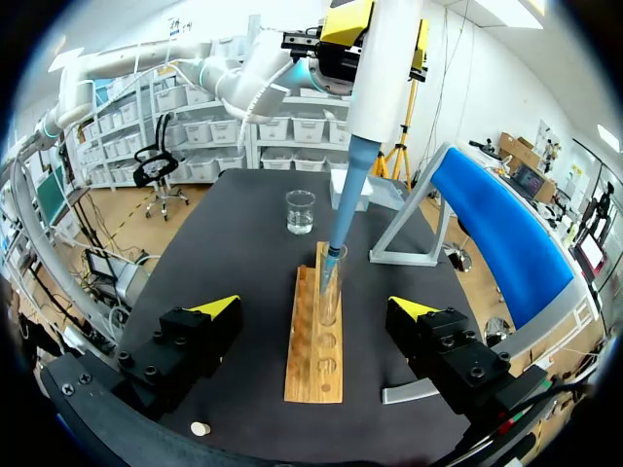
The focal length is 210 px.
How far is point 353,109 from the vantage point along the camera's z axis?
8.8 cm

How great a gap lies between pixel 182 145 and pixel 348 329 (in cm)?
228.1

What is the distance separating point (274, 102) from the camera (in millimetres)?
312

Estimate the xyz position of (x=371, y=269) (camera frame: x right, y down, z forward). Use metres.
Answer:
(0.114, 0.087, 0.403)

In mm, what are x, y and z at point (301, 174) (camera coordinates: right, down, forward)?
(-51, -189, 723)

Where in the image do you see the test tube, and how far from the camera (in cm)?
(330,292), 18.1 cm

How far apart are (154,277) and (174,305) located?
99 millimetres

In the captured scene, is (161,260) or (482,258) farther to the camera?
(482,258)

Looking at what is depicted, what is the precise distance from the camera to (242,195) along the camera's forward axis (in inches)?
23.33

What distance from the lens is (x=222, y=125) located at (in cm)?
156.2

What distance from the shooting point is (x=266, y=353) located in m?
0.26

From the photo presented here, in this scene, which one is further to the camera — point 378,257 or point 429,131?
point 429,131

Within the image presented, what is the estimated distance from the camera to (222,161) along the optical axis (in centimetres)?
188.6

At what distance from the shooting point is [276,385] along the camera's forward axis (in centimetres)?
22.2

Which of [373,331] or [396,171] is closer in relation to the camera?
[373,331]

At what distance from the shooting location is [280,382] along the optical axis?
0.743ft

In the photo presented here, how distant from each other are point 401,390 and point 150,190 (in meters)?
3.01

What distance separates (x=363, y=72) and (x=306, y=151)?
2.11 m
